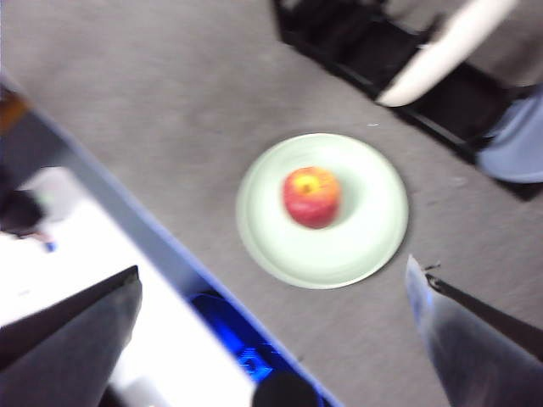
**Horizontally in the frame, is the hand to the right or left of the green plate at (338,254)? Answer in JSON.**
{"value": "left"}

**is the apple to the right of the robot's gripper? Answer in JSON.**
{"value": true}

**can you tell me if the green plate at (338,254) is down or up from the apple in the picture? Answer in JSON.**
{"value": "down"}

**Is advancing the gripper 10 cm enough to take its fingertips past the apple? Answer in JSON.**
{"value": false}

